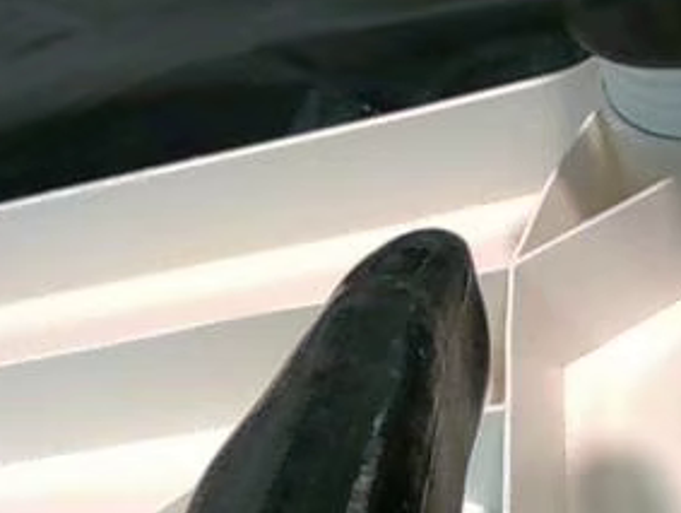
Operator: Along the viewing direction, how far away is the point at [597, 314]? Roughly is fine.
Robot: The depth is 6 inches.
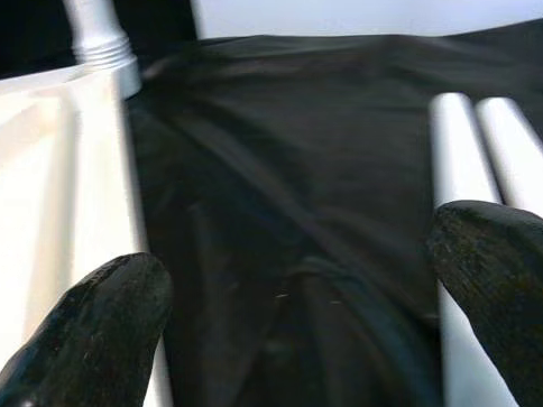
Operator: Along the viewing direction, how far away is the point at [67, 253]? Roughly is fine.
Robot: The depth is 9 inches.
